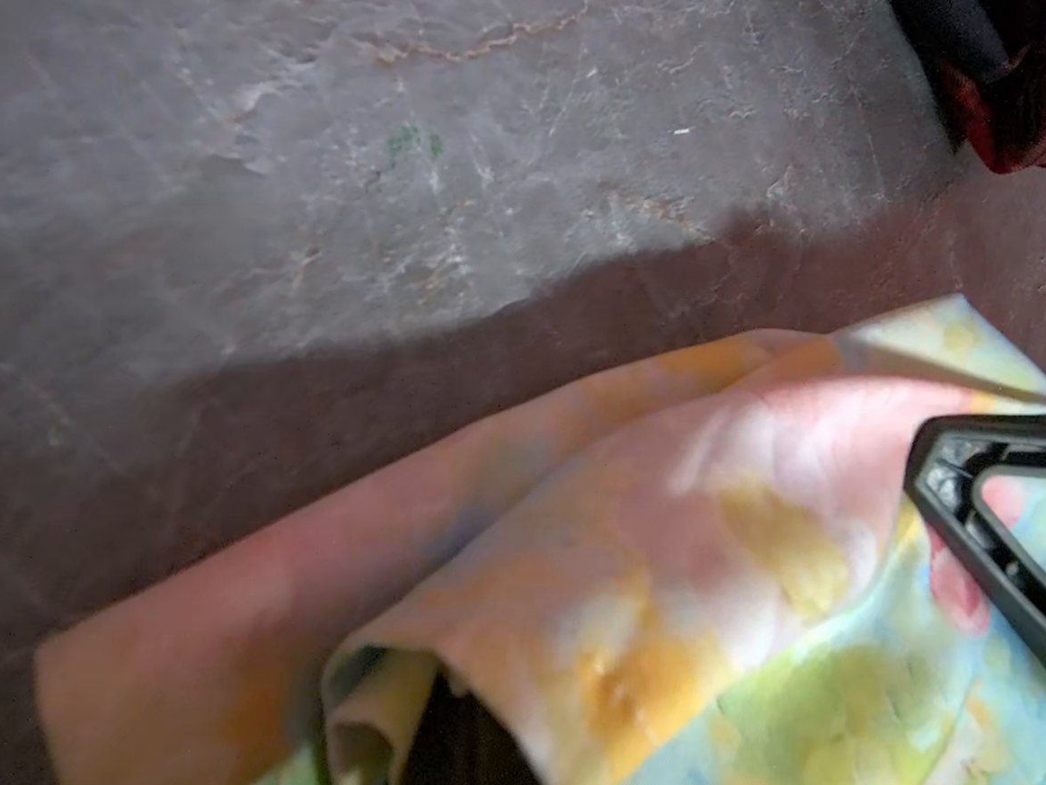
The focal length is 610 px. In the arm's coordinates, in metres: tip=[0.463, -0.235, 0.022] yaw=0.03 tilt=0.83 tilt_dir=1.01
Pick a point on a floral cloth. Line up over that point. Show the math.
Floral cloth: at (865, 677)
Spot straight below the gripper: (467, 685)
Offset right in the image ≈ 0.072 m
Offset up in the image ≈ -0.005 m
Image right, in the arm's axes = (cos(yaw), sin(yaw)) = (cos(0.03), sin(0.03)) = (1.000, 0.030)
Image up, in the arm's axes = (-sin(yaw), cos(yaw)) = (-0.030, 1.000)
Move = offset right * image right + offset up * image up = 0.072 * (1.000, 0.030) + (-0.005) * (-0.030, 1.000) = (0.072, -0.003) m
Goal = tip + move = (0.463, -0.235) + (0.072, -0.003) = (0.535, -0.238) m
Length of the move = sqrt(0.072^2 + (-0.003)^2) = 0.072 m
Lined up before the move (within 0.02 m)? 0.072 >= 0.02, so no
